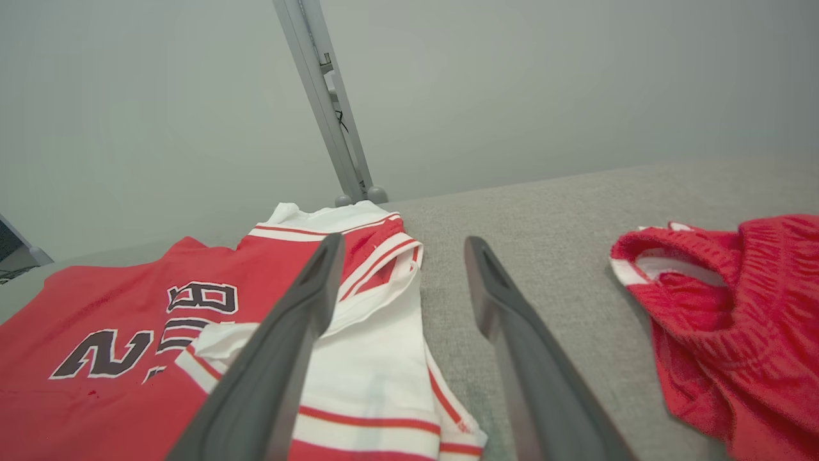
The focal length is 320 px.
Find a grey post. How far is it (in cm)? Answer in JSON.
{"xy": [326, 102], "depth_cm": 57.9}
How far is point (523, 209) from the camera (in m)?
0.285
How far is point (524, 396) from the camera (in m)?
0.063
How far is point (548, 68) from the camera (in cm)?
52.4
